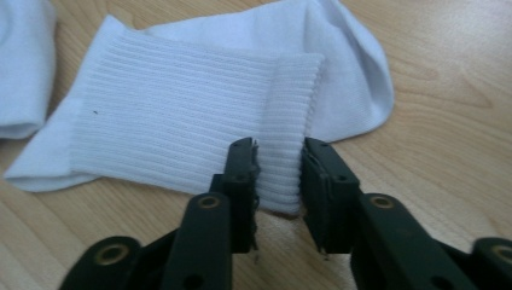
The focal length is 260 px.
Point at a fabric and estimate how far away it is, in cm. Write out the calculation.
Pixel: (191, 85)
Edge pixels: (72, 85), (387, 113)
Apparent span = √((387 − 72)² + (113 − 85)²) = 316 px
Actual span ≈ 14.9 cm
Distance from the camera = focal length × actual span ÷ apparent span = 260 × 14.9 ÷ 316 = 12.3 cm
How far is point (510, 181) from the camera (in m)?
0.106
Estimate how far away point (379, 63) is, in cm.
11.6
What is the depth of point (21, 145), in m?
0.128
